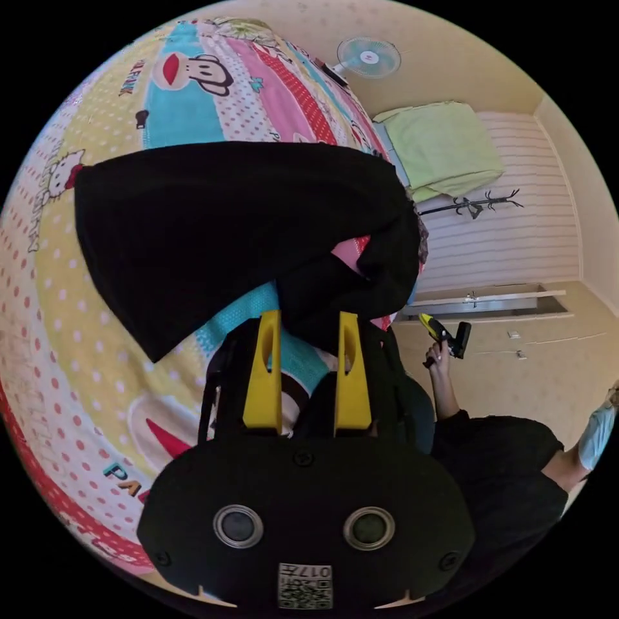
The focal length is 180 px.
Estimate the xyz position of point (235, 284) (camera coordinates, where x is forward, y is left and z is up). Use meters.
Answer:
(0.142, 0.064, 0.026)

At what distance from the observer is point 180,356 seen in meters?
0.11

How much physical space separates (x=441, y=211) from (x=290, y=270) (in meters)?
2.24

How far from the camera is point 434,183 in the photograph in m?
1.21

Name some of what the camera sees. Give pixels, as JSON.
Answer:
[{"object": "black long pants", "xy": [232, 219]}, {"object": "bright cartoon-print bedspread", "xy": [83, 335]}]

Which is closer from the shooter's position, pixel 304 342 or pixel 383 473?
pixel 383 473

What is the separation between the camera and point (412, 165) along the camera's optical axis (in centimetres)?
118.1

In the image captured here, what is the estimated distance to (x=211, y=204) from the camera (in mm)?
119

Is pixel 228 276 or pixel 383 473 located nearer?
pixel 383 473

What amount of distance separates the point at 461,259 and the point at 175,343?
2481 millimetres

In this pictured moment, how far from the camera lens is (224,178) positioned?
0.12 metres

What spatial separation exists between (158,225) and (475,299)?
193.5 cm

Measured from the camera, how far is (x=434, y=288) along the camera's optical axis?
2.02 m

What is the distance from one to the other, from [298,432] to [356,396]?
141 millimetres

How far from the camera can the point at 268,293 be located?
0.567 feet

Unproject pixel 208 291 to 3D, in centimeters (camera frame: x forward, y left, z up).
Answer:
(12.6, 8.0, 1.9)

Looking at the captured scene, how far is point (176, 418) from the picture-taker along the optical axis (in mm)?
96

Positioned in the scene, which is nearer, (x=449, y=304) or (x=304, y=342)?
(x=304, y=342)
